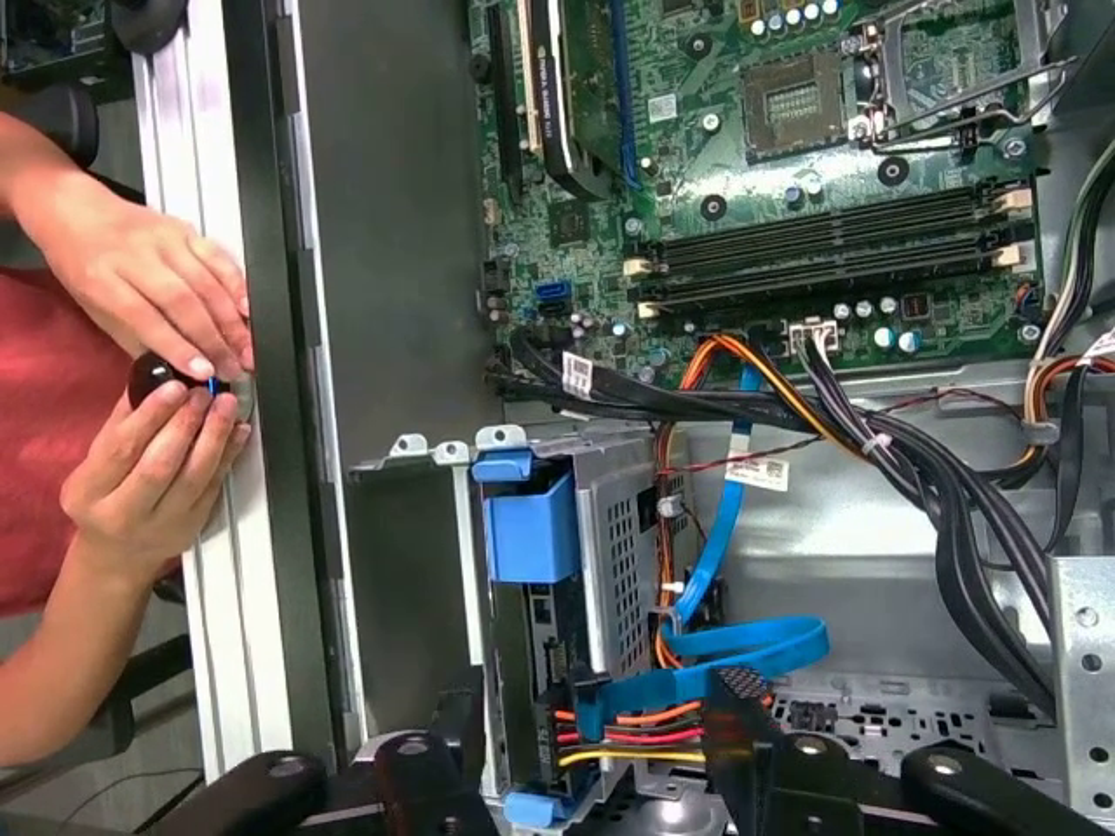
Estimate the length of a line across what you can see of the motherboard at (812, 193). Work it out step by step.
Physical span: about 24.5 cm
Endpoints: (483, 193), (1032, 193)
Span in the image = 1032 - 483 = 549 px
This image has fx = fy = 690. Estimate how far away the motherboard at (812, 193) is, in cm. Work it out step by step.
Distance = focal length * physical span / span in the image = 690 * 24.5 / 549 = 30.8 cm
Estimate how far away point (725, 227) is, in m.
0.317
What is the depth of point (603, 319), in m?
0.343
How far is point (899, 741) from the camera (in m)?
0.274
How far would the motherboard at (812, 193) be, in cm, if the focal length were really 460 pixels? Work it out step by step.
Distance = focal length * physical span / span in the image = 460 * 24.5 / 549 = 20.5 cm
